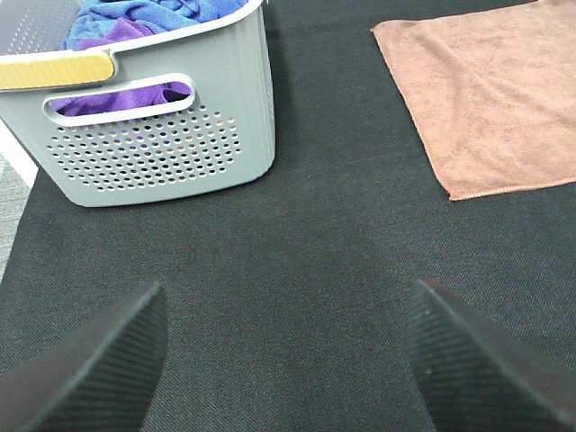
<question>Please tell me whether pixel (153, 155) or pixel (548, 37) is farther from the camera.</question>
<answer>pixel (548, 37)</answer>
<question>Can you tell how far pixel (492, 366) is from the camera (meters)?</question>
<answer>~0.078 metres</answer>
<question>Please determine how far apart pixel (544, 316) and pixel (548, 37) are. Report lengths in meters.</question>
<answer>~0.406 metres</answer>
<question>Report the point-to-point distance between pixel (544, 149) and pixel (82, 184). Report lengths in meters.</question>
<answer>~0.471 metres</answer>
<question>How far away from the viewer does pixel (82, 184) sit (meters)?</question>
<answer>~0.431 metres</answer>
